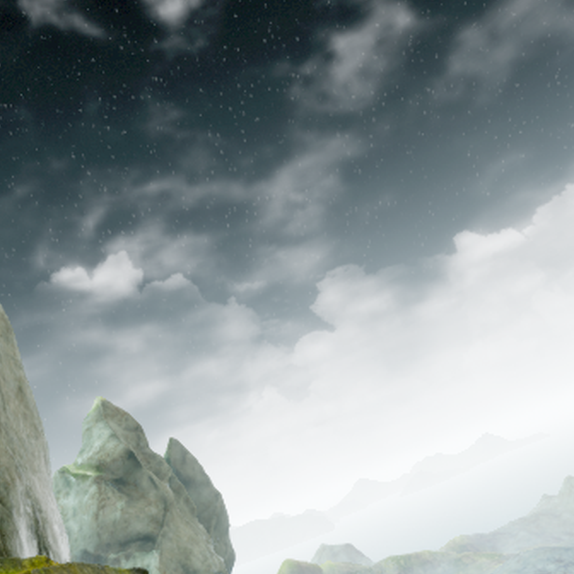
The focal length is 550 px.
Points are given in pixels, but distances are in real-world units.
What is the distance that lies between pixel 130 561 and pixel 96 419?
1568 cm

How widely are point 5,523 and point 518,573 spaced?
195 feet

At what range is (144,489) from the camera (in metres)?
58.0

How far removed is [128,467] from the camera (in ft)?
193

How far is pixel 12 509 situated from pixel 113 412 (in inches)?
2182

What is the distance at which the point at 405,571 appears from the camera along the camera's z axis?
7459 cm

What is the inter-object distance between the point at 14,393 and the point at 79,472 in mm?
48567

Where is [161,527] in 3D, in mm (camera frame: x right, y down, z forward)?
(-11685, 21838, 55694)

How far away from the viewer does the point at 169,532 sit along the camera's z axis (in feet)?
182

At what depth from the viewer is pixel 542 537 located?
81.2m

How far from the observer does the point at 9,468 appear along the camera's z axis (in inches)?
497

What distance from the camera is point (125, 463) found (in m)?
59.0

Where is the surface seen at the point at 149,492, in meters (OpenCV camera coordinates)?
(-13.39, 19.48, 57.70)

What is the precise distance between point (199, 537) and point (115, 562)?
8.03 meters

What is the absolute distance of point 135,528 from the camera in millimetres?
55010

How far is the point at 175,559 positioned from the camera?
53.5m

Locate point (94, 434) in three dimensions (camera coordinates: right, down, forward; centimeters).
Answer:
(-2036, 1500, 6185)
